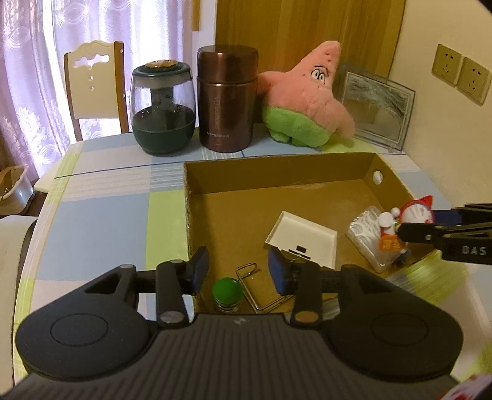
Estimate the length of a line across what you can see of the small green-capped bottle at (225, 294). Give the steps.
Actual span ≈ 3.0 cm
Edge pixels: (212, 294), (243, 294)
Span in pixels = 243 − 212 = 31 px
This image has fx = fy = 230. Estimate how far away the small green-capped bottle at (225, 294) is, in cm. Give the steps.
Depth = focal length × actual span / span in pixels = 230 × 3.0 / 31 = 22.3 cm
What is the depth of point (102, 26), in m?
0.783
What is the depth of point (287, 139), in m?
0.466
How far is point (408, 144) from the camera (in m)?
0.500
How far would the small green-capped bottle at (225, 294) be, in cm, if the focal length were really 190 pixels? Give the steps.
Depth = focal length × actual span / span in pixels = 190 × 3.0 / 31 = 18.4 cm
